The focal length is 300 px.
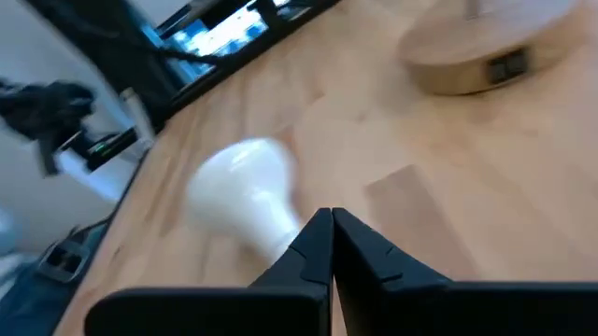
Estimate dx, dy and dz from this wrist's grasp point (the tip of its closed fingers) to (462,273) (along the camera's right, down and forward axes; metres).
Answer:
(0.078, 0.040, 0.059)

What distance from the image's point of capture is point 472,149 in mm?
217

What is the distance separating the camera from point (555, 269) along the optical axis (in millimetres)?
147

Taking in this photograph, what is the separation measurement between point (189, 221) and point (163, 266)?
5.8 cm

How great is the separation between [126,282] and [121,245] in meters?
0.093

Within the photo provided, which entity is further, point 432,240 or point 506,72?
point 506,72

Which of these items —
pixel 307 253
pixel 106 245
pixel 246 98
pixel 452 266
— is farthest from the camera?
pixel 246 98

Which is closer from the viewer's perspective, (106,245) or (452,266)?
(452,266)

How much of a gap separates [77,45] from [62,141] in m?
0.246

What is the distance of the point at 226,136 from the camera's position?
474 mm

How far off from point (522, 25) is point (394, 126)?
119 millimetres

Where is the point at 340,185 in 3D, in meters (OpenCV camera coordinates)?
(0.032, 0.014, 0.267)

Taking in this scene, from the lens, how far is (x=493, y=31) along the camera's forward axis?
0.782 feet

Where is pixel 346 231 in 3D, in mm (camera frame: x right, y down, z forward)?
(12, 17, 83)

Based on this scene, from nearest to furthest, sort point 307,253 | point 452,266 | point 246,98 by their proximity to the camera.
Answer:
point 307,253, point 452,266, point 246,98

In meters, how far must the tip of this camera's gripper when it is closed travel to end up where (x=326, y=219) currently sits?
0.016

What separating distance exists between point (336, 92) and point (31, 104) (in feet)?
2.255

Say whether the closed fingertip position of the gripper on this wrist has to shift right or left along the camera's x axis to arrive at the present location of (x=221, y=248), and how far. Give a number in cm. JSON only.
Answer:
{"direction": "left", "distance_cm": 9.1}

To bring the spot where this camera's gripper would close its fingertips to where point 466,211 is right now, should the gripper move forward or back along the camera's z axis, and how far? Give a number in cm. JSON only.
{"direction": "forward", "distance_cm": 8.1}

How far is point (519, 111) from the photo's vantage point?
0.710ft

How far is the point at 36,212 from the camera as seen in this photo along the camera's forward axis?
2195 mm

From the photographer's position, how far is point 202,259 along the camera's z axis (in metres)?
0.304

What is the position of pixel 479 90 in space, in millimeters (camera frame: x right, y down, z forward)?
(143, -64, 246)

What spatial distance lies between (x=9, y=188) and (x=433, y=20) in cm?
280.9

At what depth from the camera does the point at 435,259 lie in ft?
0.595

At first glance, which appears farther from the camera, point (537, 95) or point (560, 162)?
point (537, 95)

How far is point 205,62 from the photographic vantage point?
0.692m
